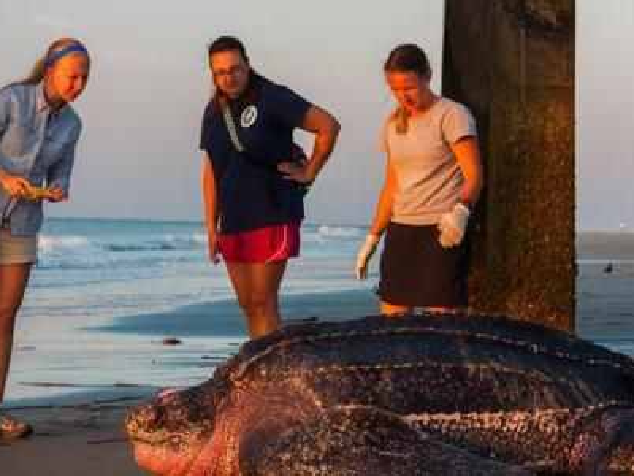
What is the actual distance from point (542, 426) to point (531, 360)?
0.24 m

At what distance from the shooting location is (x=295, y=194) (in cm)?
1644

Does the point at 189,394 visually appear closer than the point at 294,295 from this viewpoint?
Yes

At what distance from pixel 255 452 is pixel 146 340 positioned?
793 inches

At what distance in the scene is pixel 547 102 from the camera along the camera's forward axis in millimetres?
19155

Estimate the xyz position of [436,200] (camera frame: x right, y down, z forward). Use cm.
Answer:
(55, -17, 1529)

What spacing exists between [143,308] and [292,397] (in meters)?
30.8

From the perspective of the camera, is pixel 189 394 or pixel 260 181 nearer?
pixel 189 394

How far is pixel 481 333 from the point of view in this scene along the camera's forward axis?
30.9 ft

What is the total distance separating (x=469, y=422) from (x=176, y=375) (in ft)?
43.2

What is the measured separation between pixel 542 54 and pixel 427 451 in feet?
34.1

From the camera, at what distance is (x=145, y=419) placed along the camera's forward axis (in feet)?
32.1

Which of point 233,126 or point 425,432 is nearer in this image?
point 425,432

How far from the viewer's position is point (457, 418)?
9085mm

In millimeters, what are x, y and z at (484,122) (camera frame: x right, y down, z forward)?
(964, -662, 19171)

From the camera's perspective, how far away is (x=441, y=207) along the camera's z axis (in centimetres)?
1530

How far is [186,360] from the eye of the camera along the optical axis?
24.6 m

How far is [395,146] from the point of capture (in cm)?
1538

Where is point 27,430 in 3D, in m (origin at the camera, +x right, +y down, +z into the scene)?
(-1.30, 0.87, 14.99)

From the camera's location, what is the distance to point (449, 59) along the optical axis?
19358 mm

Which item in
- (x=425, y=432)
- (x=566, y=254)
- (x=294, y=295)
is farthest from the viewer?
(x=294, y=295)

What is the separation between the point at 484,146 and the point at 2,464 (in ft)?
21.0

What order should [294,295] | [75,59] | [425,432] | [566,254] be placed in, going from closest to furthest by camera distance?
[425,432], [75,59], [566,254], [294,295]
